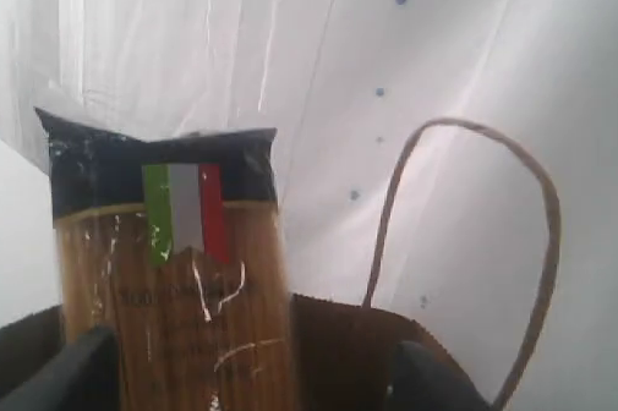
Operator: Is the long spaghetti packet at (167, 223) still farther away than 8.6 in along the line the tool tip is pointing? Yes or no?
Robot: no
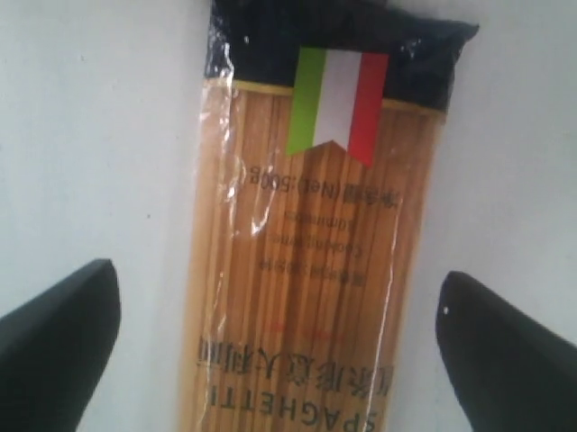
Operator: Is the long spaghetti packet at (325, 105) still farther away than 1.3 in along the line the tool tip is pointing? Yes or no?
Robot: yes
